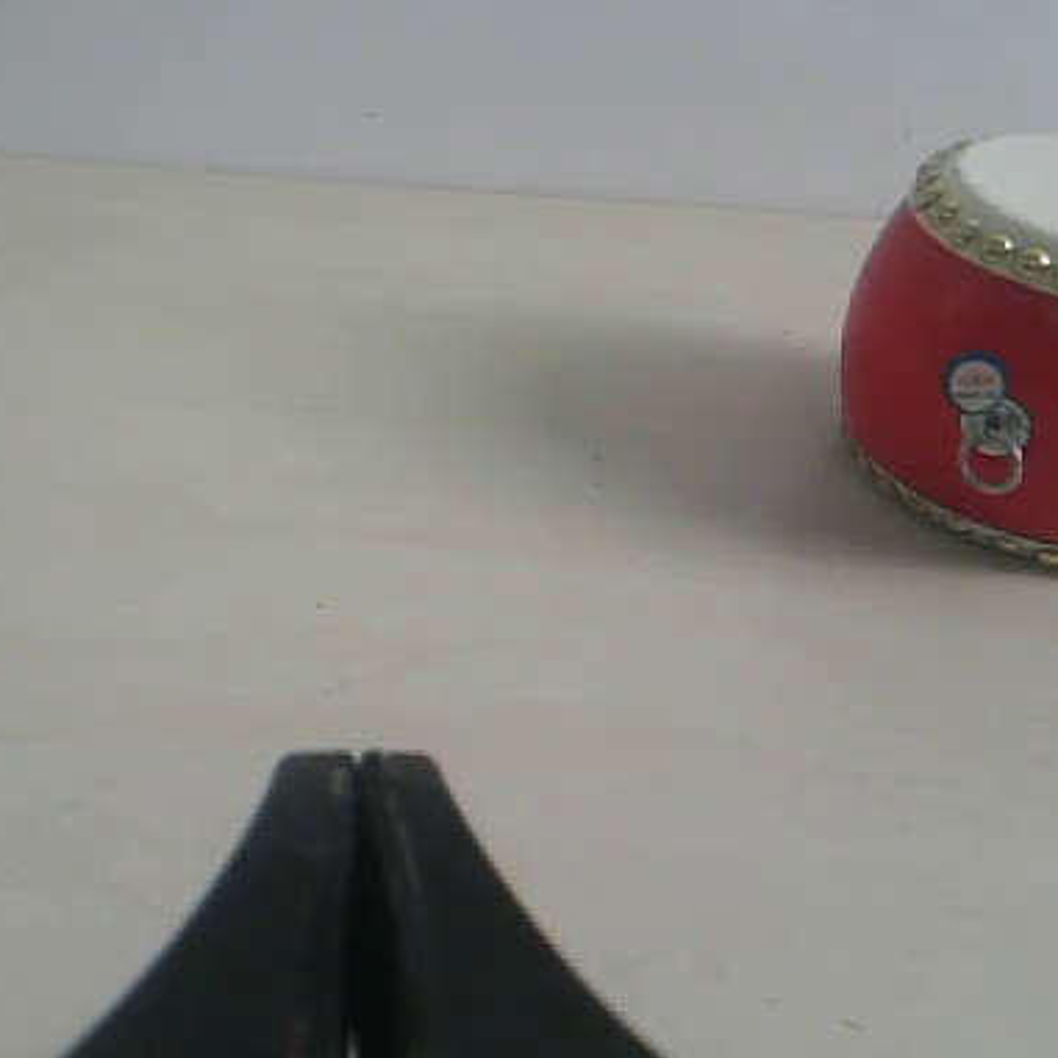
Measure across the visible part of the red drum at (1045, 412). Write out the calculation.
Physical size ≈ 14.3 cm
Edge pixels: (1045, 137), (1045, 562)
Apparent size = 562 - 137 = 425 px
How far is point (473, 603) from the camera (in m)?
0.420
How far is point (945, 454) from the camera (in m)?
0.438
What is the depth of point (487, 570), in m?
0.433
